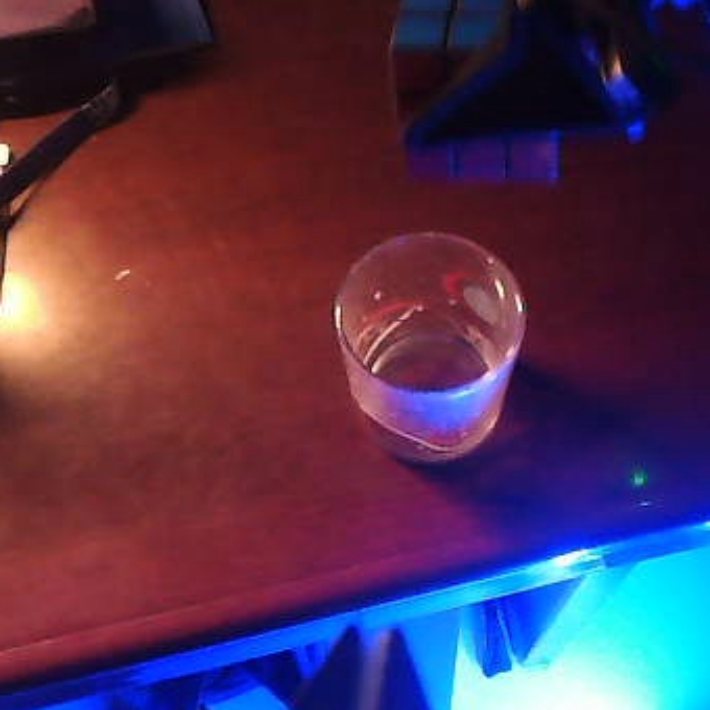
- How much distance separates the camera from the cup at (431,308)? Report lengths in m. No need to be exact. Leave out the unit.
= 0.45
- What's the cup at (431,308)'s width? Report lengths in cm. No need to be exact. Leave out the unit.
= 8
